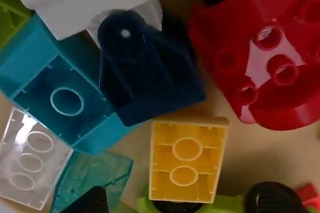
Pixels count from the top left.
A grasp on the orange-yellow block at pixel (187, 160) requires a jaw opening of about three centimetres.
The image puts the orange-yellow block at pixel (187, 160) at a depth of twelve centimetres.
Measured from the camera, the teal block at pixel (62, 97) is ten centimetres away.
